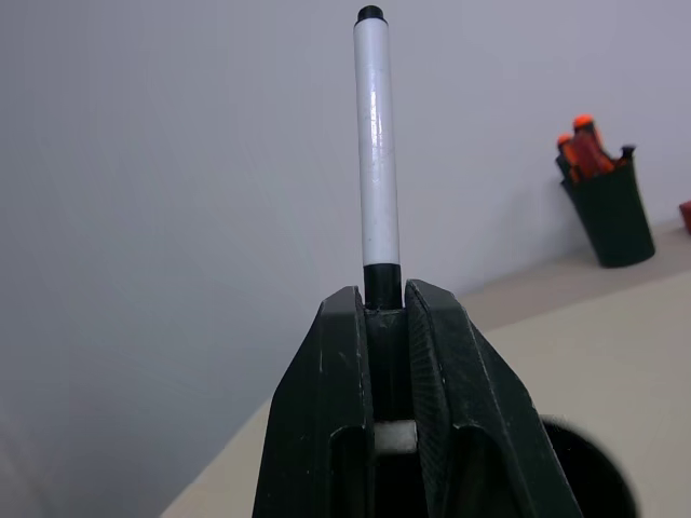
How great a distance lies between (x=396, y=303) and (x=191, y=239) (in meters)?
0.755

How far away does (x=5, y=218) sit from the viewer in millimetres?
834

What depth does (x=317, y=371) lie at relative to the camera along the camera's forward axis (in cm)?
6.7

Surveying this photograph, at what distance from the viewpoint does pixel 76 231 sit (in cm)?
81.7

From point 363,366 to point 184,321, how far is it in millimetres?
818

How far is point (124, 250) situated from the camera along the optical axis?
0.807 meters

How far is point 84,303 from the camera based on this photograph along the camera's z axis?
845 millimetres

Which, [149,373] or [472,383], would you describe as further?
[149,373]

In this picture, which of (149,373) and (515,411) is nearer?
(515,411)

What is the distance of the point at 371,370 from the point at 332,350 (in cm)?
1.8

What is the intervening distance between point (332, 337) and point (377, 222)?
34mm

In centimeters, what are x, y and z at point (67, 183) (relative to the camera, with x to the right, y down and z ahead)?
(-53.1, -14.9, 80.3)

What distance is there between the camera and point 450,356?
0.067 meters

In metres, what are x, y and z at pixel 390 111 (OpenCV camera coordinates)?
(0.011, -0.037, 0.104)

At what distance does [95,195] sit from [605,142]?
2.824 ft

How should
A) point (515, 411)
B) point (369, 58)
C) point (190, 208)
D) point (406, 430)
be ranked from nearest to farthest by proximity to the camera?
1. point (515, 411)
2. point (406, 430)
3. point (369, 58)
4. point (190, 208)

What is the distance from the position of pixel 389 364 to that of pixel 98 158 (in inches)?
34.48

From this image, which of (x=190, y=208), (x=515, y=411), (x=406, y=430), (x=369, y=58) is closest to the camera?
(x=515, y=411)

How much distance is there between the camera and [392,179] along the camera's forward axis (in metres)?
0.101

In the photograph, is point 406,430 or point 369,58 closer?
point 406,430

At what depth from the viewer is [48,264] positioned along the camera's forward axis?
842mm

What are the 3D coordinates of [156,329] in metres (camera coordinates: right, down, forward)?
(-0.371, 0.133, 0.830)

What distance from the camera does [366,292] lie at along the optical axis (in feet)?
0.308
